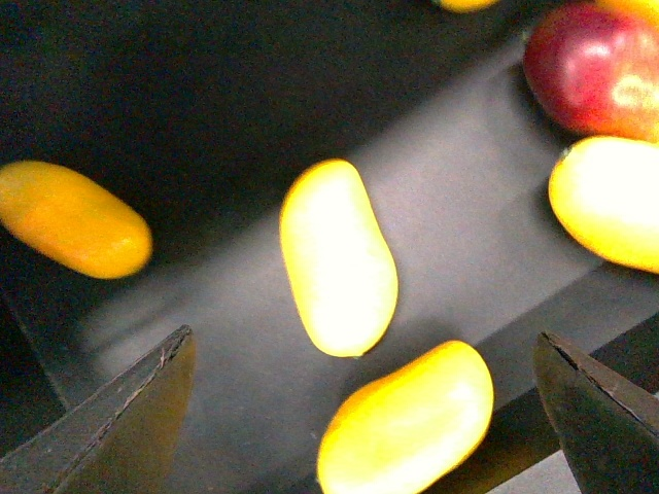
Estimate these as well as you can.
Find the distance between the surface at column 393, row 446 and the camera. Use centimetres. Around 20 cm.
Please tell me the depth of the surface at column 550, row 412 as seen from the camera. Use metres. Roughly 0.09 m from the viewpoint.
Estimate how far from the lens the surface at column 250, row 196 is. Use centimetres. 29 cm or so.
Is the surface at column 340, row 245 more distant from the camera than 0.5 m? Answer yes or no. no
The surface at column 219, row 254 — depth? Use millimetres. It's about 290 mm away.
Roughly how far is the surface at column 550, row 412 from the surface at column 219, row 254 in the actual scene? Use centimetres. Approximately 24 cm.
